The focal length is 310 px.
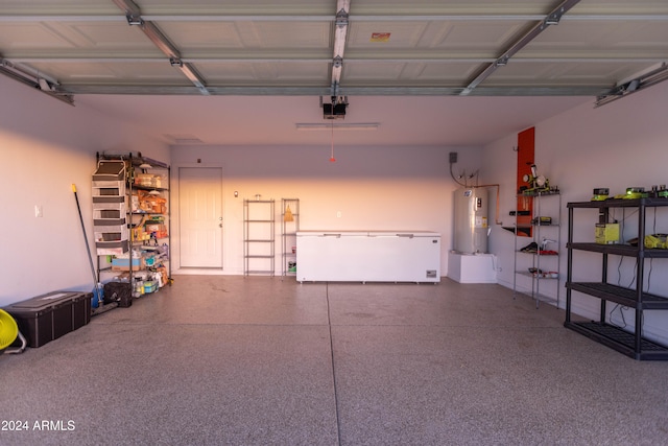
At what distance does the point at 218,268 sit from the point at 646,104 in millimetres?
6715

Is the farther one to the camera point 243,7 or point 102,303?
point 102,303

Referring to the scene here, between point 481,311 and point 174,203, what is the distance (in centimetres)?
582

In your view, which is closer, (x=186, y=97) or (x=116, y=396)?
(x=116, y=396)

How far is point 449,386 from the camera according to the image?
229 centimetres

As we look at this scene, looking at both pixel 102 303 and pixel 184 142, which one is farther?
pixel 184 142

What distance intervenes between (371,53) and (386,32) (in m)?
0.31

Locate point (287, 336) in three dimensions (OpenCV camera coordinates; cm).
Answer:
(-48, 116, 319)

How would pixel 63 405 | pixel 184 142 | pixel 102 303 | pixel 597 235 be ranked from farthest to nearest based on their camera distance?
1. pixel 184 142
2. pixel 102 303
3. pixel 597 235
4. pixel 63 405

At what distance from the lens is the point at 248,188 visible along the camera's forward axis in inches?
247

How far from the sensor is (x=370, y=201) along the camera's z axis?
6.27 meters

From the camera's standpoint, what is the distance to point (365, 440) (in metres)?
1.76

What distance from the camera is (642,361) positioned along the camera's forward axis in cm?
271

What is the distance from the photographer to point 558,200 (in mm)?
4254

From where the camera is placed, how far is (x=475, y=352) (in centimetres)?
286

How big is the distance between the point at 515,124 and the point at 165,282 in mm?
6261

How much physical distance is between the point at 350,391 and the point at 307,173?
460 centimetres

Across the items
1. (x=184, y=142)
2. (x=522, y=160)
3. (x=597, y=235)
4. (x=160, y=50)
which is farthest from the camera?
(x=184, y=142)

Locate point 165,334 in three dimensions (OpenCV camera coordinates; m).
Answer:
(-1.75, 1.16, 3.24)

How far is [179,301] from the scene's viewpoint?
14.7 feet

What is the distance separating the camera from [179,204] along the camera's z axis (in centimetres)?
633

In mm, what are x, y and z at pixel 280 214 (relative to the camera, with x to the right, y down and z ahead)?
(-1078, -167, 6254)

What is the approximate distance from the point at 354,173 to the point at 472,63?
361 centimetres
